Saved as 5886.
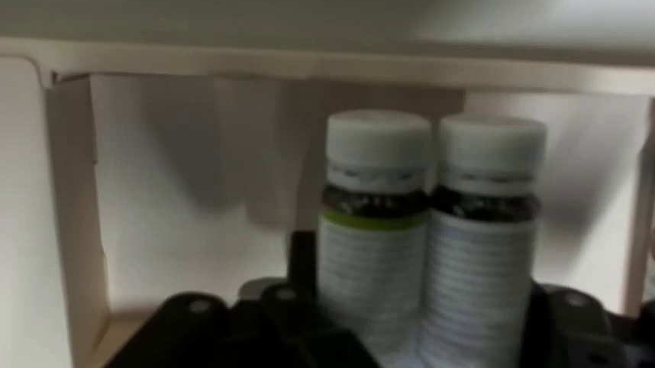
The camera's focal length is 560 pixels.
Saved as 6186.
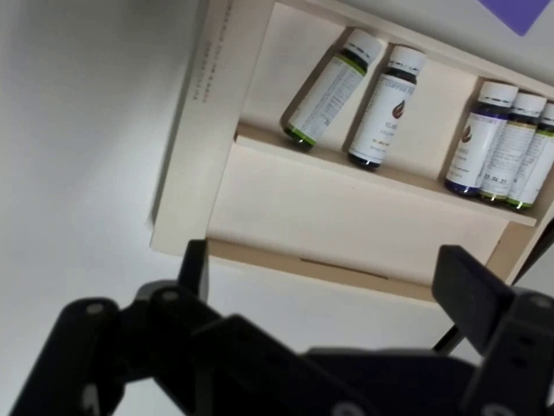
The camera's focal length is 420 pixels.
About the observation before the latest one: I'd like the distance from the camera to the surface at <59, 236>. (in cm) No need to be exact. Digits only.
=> 14
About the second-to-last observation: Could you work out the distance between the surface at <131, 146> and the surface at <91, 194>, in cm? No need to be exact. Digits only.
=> 2
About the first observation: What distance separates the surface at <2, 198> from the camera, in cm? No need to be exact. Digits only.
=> 14
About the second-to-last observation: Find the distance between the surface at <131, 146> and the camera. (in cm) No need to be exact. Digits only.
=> 16
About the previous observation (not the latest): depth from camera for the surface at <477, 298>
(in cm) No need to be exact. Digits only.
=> 13
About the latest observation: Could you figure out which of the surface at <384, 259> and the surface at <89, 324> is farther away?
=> surface at <384, 259>
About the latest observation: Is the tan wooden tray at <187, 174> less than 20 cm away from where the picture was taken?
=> no
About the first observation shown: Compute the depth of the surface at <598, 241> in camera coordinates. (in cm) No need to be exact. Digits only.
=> 17
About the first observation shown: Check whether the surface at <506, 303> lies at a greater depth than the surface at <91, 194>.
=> no
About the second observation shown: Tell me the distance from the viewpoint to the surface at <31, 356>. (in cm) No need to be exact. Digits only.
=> 33
